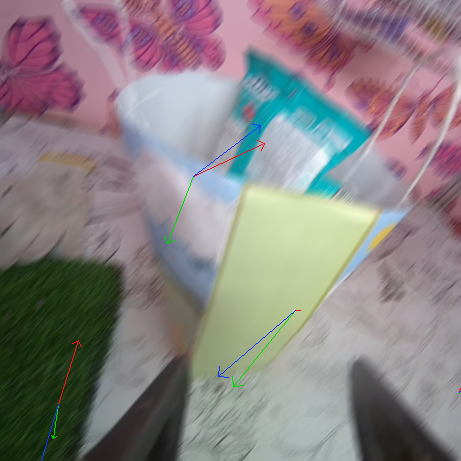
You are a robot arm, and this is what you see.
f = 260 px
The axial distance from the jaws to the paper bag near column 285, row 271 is 4 inches.
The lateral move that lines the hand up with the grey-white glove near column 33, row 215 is 13 inches left.
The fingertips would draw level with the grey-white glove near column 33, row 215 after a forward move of 11 inches.
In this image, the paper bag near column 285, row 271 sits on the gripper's right.
